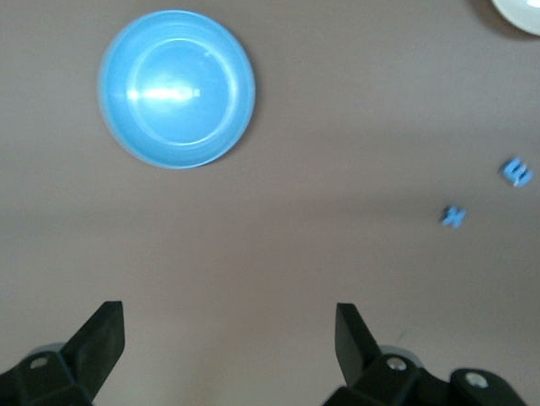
**What move do the gripper fingers need, in their own frame, to reach the blue plate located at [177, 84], in centimeters? Reply in plain English.**
The end effector reaches the blue plate with its fingertips after moving 8.9 cm left, 17.0 cm up and 33.4 cm forward.

